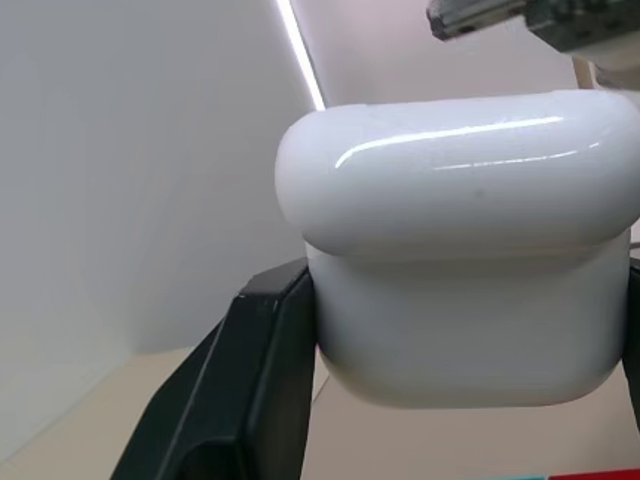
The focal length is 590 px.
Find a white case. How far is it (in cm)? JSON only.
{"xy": [468, 245], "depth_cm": 7.8}
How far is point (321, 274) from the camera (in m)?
0.089
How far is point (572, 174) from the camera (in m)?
0.073
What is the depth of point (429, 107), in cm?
7.8
